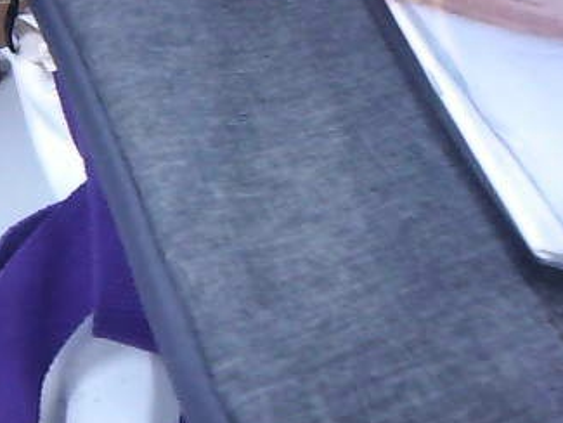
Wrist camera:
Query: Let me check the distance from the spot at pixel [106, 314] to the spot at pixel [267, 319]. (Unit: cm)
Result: 6.2 cm
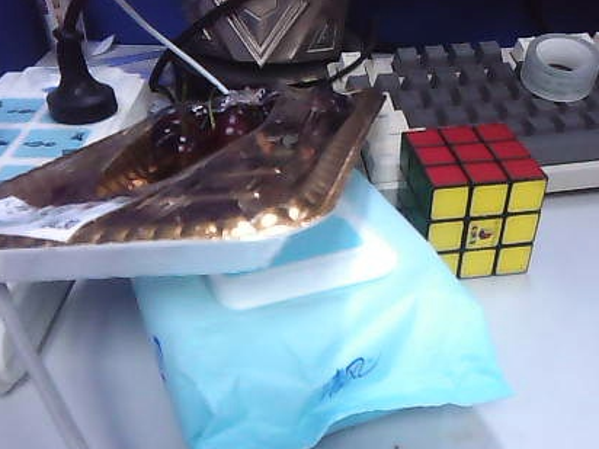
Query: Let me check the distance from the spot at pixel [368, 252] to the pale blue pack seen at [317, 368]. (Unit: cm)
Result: 6.1 cm
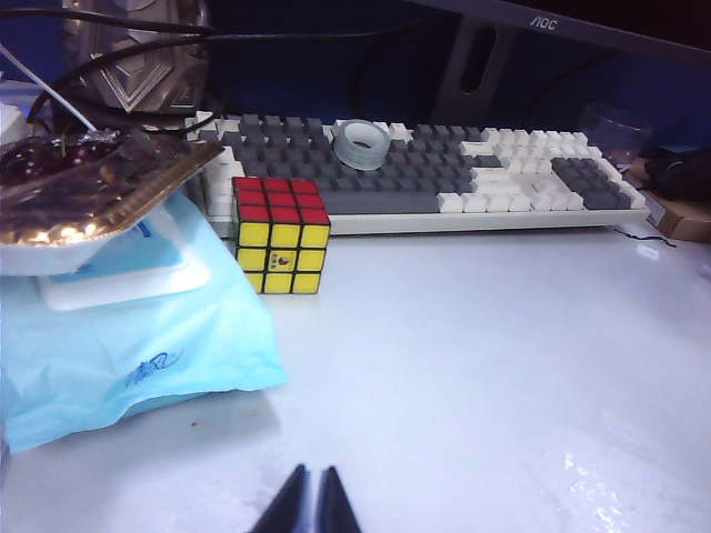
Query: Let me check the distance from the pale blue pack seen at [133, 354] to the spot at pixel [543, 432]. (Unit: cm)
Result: 22.2 cm
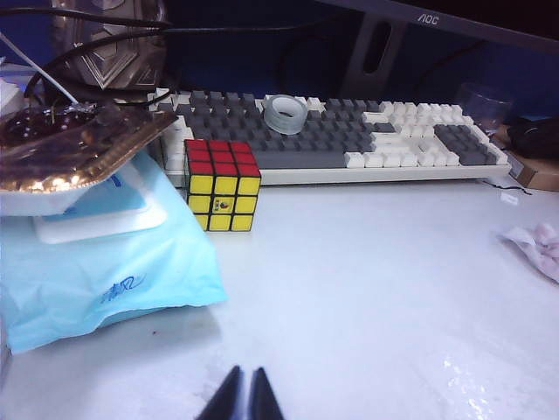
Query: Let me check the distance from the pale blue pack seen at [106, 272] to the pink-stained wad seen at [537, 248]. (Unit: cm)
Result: 42.2 cm
